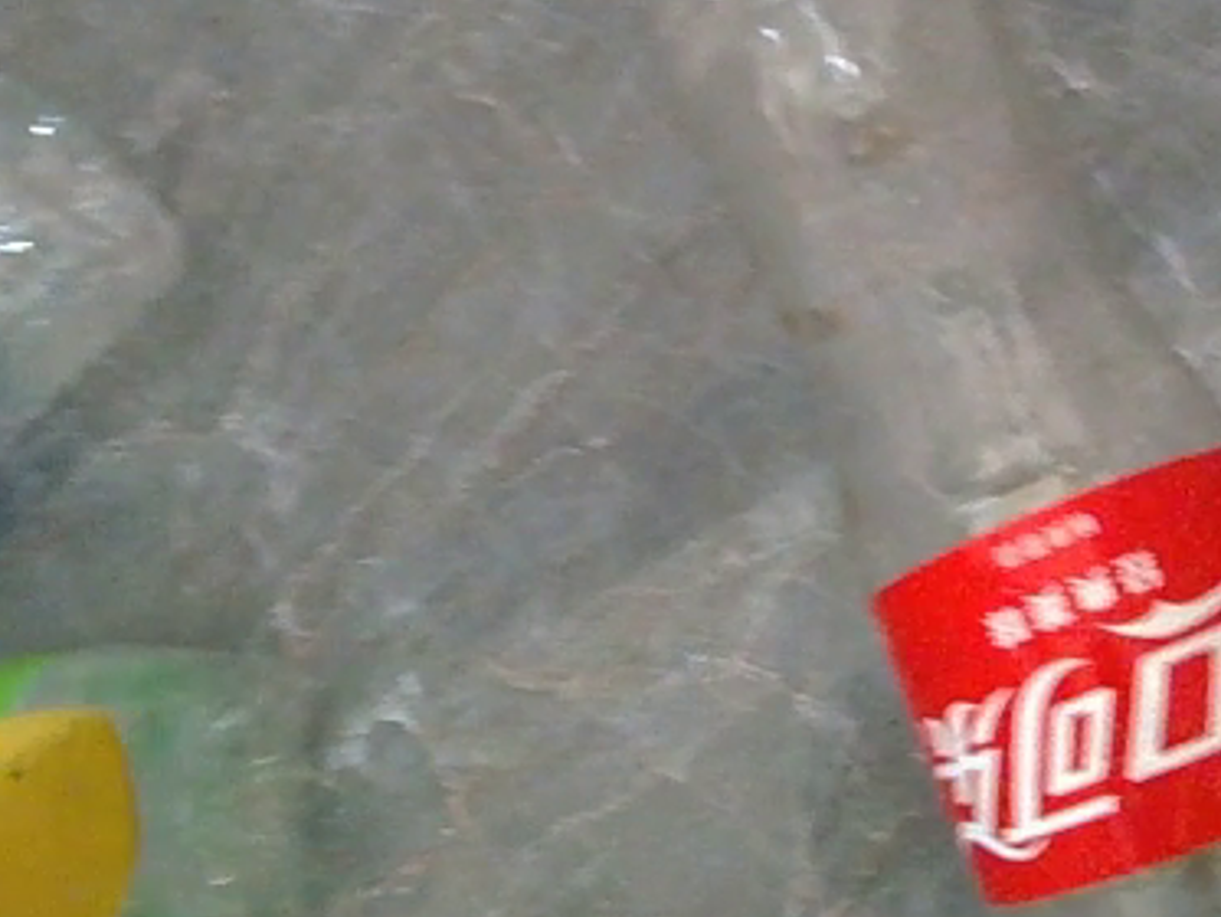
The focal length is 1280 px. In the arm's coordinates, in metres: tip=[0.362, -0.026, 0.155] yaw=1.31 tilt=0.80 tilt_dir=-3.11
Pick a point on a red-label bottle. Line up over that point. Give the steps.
Red-label bottle: at (1013, 496)
Spot straight below the gripper: (946, 730)
Offset right in the image ≈ 0.012 m
Offset up in the image ≈ 0.030 m
Image right, in the arm's axes = (cos(yaw), sin(yaw)) = (cos(1.31), sin(1.31)) = (0.258, 0.966)
Image up, in the arm's axes = (-sin(yaw), cos(yaw)) = (-0.966, 0.258)
Move = offset right × image right + offset up × image up = 0.012 × (0.258, 0.966) + 0.030 × (-0.966, 0.258) = (-0.026, 0.019) m
Goal = tip + move = (0.362, -0.026) + (-0.026, 0.019) = (0.336, -0.007) m
Distance to move = √((-0.026)² + 0.019²) = 0.032 m
Lined up before the move (within 0.02 m)? 0.032 ≥ 0.02, so no
